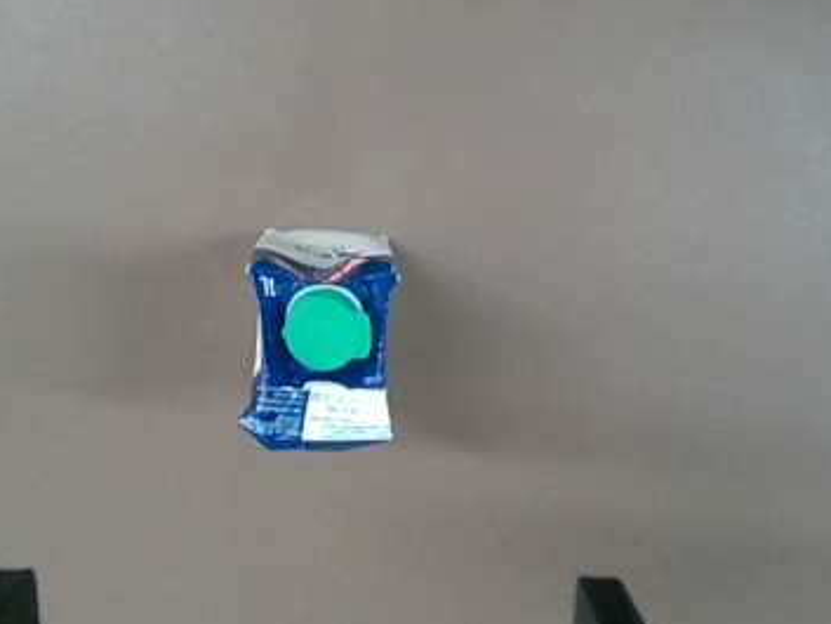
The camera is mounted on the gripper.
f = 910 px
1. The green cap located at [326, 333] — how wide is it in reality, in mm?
Somewhere near 33 millimetres.
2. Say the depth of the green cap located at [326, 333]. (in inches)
14.0 inches or so.
